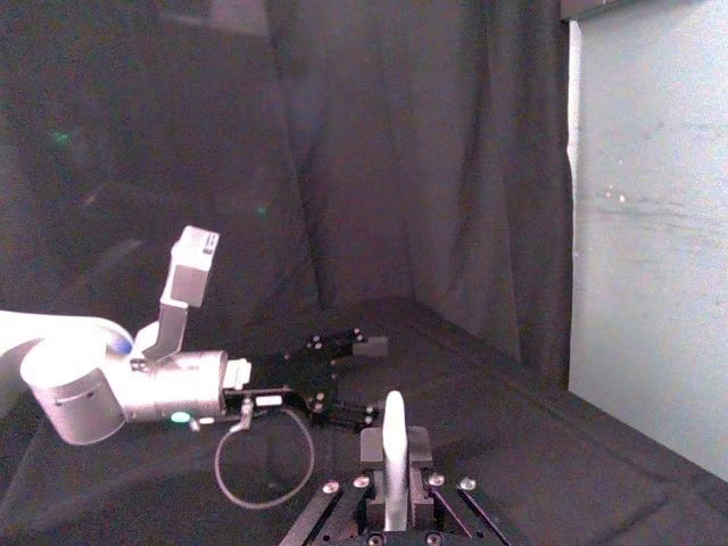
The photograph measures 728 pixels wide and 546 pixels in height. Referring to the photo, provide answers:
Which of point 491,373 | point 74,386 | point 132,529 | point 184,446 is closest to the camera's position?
point 74,386

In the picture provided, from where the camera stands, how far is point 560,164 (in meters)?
0.808

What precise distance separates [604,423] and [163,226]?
70.2 centimetres

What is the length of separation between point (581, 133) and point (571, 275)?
0.263 meters

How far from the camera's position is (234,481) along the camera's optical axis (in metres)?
0.444

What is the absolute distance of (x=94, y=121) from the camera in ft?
2.243

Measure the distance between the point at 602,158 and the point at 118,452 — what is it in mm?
847

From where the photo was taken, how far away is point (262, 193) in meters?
0.782

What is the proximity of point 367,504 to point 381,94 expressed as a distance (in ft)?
2.504

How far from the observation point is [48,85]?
65.4 cm

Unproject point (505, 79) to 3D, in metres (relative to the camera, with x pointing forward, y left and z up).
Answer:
(0.789, -0.251, 0.345)

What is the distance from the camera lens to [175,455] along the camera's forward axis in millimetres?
490

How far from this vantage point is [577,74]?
2.558ft

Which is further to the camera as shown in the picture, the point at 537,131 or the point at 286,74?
the point at 537,131

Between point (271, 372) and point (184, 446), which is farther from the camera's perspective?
point (184, 446)

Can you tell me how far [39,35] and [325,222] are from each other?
50.5 centimetres

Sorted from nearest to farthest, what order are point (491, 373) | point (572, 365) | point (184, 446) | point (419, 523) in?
point (419, 523)
point (184, 446)
point (491, 373)
point (572, 365)

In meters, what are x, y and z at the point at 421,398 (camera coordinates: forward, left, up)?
(0.562, -0.073, -0.157)

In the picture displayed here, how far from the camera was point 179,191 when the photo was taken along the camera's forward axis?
745mm

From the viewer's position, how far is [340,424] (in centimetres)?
37.3

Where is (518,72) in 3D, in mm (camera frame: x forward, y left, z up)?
(782, -272, 355)

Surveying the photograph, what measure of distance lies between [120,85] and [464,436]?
69.7 cm

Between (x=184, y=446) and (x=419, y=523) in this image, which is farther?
(x=184, y=446)
